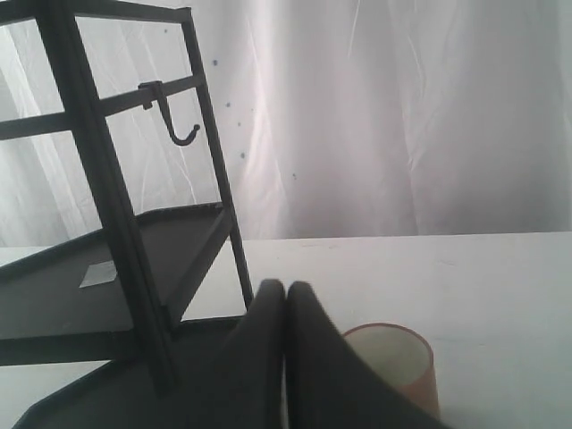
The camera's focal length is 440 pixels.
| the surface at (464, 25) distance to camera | 27.2 inches |
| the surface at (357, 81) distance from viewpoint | 29.9 inches |
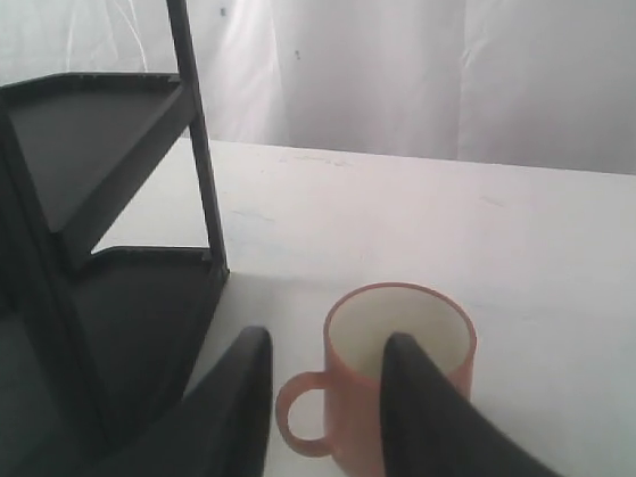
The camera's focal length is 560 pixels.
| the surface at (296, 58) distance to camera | 29.4 inches |
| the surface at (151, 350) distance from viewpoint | 16.2 inches |
